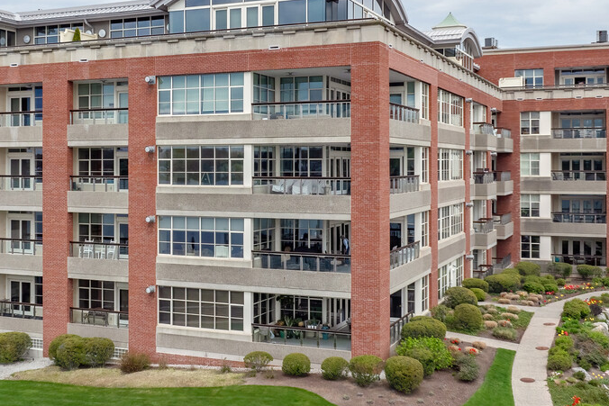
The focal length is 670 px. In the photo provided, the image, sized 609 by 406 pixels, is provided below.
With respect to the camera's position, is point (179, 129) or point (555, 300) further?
point (555, 300)

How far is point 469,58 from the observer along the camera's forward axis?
46439 millimetres

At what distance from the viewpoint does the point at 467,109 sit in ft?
136

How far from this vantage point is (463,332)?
33831 millimetres

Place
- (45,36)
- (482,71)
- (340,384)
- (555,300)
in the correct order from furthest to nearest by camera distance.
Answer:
(482,71) → (555,300) → (45,36) → (340,384)

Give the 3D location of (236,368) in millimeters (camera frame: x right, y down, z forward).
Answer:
(-2818, 6784, 27868)

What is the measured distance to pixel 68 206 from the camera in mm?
30736

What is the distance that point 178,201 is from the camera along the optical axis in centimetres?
2880

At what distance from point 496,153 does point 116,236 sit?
105 ft

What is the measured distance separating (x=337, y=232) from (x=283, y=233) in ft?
10.3

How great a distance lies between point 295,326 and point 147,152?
9845mm

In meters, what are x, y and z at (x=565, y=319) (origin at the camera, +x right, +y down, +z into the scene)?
(13.61, 6.04, 36.50)

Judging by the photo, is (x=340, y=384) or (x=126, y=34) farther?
(x=126, y=34)

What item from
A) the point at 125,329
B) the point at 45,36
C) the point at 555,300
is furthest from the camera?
the point at 555,300

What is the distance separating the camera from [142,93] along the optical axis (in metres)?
29.1

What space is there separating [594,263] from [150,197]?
36.0 metres

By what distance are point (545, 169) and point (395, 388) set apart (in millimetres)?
32087

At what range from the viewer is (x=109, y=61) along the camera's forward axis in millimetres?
29613

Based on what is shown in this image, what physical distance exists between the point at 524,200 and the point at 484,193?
345 inches

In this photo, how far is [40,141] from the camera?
3119 centimetres

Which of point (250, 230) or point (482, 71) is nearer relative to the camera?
point (250, 230)

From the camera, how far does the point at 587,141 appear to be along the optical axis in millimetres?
50040

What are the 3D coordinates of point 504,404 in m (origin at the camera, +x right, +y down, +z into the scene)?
(7.13, 7.18, 24.95)
